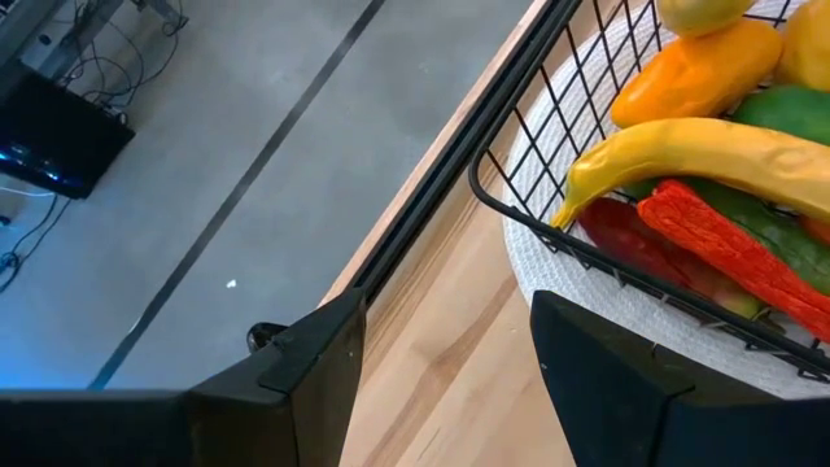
- Teleop check: in the wrist view, should I jog up or down to line up with the yellow banana @ (702, 148), and how far? [centimetres] No need to be exact. Use signs: + is up.
= 2
- Is the red chili @ (739, 253) less than 40 centimetres from the gripper's fingertips?
= Yes.
- lateral delta fingertips to the yellow banana @ (702, 148)
[centimetres] No need to be exact. Positive means right.
= 15
- how far is the yellow banana @ (702, 148) in front of gripper along the direction its pointing
[centimetres] No need to be exact.
= 14
